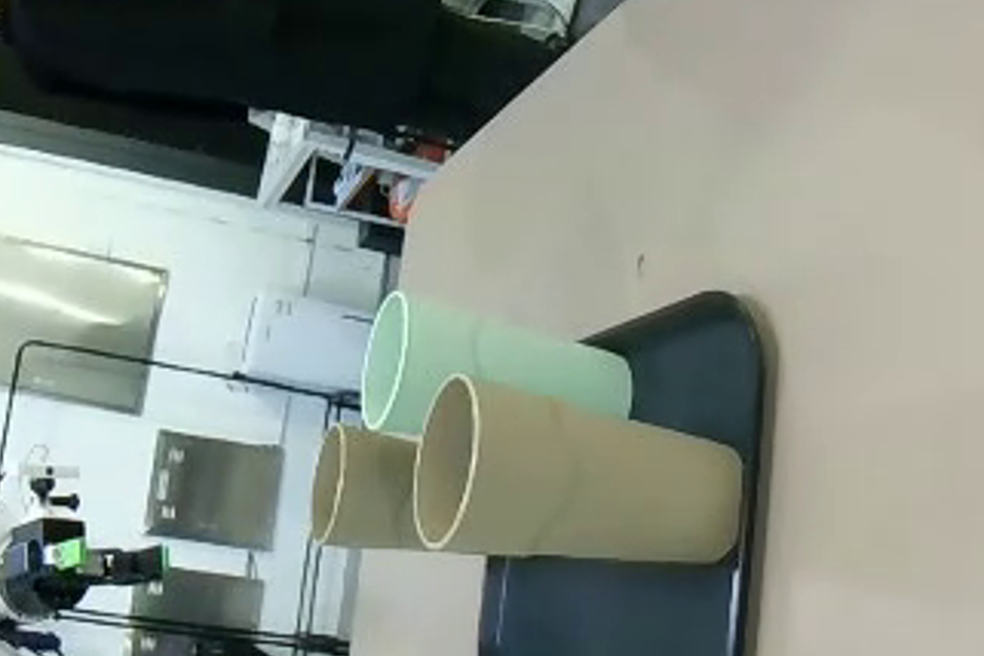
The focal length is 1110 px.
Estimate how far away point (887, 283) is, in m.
0.499
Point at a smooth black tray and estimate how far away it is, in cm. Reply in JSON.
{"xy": [605, 654], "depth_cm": 68.2}
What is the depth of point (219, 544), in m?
4.322
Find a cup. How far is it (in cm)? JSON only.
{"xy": [525, 473], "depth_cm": 50.7}
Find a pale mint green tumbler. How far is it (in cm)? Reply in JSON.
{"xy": [430, 341], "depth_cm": 63.3}
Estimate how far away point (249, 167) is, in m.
4.578
